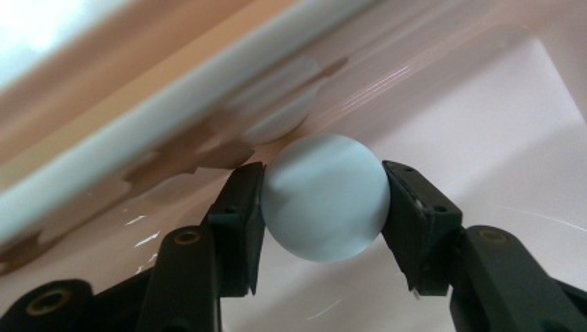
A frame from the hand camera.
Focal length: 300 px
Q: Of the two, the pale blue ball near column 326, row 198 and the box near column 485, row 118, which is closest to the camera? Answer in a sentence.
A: The pale blue ball is closest.
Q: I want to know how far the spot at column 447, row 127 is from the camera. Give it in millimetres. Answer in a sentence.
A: The spot at column 447, row 127 sits about 141 millimeters away.
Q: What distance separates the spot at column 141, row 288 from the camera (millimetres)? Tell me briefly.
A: About 64 millimeters.
